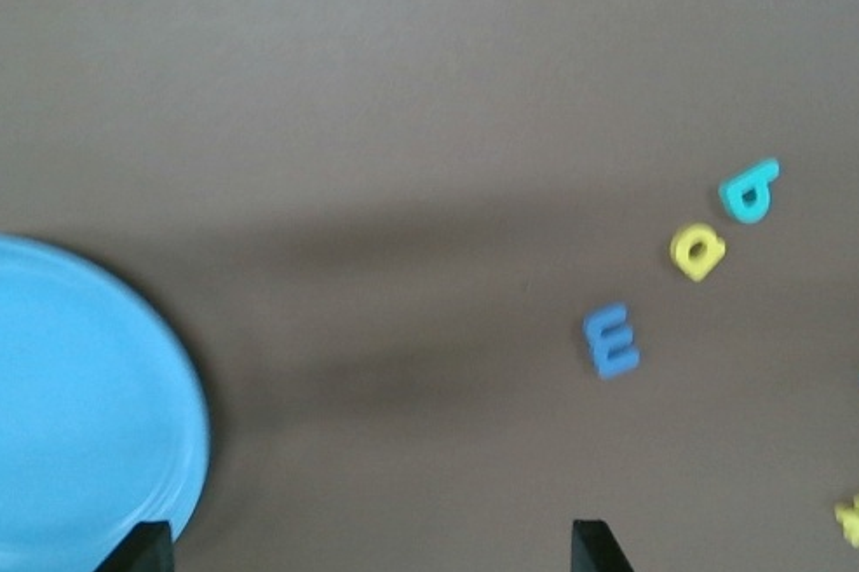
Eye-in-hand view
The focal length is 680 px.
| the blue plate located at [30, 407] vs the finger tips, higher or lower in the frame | Higher |
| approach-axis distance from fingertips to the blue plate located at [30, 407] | 170 mm |
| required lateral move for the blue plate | Left |
